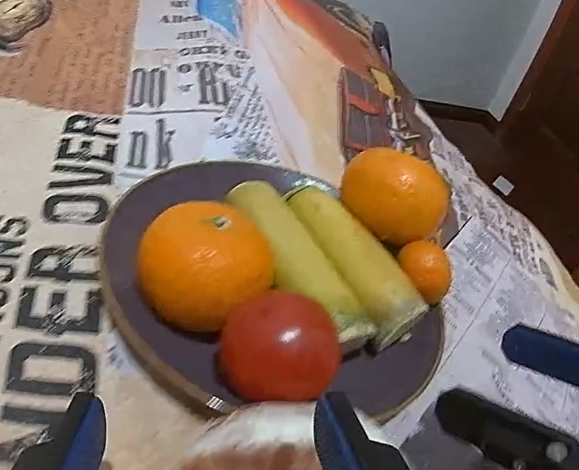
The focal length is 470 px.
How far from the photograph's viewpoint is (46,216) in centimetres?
24.1

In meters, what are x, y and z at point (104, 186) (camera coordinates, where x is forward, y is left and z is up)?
(0.272, 0.113, 0.032)

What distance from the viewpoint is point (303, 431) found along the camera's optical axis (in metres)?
0.154

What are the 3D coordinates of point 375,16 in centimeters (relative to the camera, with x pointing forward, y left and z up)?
(147.9, -31.8, 75.9)

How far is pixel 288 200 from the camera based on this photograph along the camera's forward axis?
277 mm

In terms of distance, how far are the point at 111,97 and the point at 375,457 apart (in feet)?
1.126

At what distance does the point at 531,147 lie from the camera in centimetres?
195.4

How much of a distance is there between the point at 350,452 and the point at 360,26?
1.876ft

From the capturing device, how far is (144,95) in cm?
35.8

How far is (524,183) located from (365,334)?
1986mm

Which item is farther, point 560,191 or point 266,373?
point 560,191

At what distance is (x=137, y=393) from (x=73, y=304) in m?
0.056

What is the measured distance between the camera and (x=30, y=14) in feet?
1.186

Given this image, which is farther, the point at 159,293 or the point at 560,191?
the point at 560,191

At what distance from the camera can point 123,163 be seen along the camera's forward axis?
0.985ft

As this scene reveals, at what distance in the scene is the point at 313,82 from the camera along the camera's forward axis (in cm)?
41.4

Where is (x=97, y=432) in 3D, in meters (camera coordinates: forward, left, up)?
(0.100, 0.046, -0.048)

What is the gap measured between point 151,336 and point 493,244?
280mm

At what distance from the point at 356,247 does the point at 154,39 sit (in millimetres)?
304

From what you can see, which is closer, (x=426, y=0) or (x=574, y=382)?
(x=574, y=382)

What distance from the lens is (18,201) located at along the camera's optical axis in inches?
9.53

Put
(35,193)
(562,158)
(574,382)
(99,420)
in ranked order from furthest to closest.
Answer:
(562,158)
(35,193)
(574,382)
(99,420)

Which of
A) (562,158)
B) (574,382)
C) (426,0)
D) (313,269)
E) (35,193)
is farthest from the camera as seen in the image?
(562,158)
